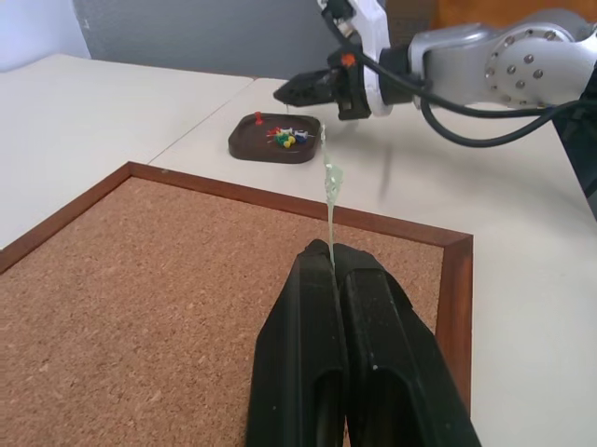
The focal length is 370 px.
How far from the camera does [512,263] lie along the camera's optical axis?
25.4 cm

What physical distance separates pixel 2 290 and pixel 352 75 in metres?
0.295

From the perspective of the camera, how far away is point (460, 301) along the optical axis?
21.7cm

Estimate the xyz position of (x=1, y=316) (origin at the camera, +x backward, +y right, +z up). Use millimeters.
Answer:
(-211, -173, -53)

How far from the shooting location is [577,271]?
249 mm

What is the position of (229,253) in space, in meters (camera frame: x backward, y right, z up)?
(-0.253, -0.047, -0.019)

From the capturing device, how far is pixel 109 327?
20.4 centimetres

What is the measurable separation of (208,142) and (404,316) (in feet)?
1.253

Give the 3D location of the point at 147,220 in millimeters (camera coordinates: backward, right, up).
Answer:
(-286, -118, 4)

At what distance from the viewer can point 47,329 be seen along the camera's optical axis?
20.4 centimetres

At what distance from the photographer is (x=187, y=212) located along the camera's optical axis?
294 mm

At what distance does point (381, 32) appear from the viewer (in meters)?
0.294

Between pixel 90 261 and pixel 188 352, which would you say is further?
pixel 90 261

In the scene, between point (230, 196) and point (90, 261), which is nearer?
point (90, 261)

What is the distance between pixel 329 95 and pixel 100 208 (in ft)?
0.715

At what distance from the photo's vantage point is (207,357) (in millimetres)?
191

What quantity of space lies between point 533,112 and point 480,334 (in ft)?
0.541

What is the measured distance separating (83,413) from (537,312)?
0.826ft

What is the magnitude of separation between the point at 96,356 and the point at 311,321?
0.572 feet

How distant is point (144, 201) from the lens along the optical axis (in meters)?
0.307

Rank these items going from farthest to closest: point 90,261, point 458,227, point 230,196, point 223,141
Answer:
point 223,141 > point 230,196 > point 458,227 > point 90,261

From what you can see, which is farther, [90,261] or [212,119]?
[212,119]

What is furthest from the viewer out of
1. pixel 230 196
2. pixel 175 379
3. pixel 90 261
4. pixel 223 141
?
pixel 223 141
